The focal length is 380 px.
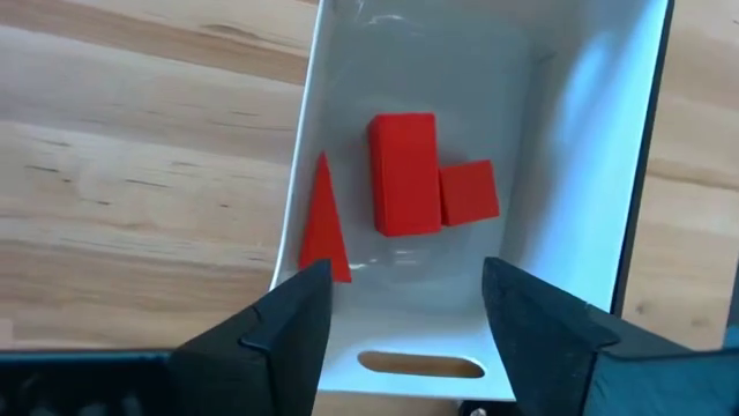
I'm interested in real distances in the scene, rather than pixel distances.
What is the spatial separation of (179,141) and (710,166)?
35.1 cm

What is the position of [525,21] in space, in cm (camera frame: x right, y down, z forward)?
(8.5, -10.8, 21.4)

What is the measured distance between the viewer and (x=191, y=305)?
0.201m

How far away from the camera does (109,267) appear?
0.192 metres

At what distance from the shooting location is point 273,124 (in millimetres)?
204

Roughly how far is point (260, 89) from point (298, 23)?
4.2 centimetres

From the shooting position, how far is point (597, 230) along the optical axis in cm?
17.0

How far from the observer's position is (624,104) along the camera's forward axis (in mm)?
168

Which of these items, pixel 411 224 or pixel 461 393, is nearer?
pixel 461 393

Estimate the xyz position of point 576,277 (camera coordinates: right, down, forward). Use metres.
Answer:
(0.095, 0.033, 0.177)

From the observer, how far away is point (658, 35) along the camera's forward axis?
0.156 meters

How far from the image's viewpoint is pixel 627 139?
16.3 centimetres

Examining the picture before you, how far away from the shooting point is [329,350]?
15.7 cm

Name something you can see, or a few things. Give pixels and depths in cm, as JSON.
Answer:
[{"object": "white bin", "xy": [579, 173], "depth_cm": 18.7}]

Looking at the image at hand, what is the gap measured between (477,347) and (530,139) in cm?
12.6

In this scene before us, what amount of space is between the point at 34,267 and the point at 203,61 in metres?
0.134

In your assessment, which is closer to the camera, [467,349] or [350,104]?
[467,349]

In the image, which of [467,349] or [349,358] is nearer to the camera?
[349,358]
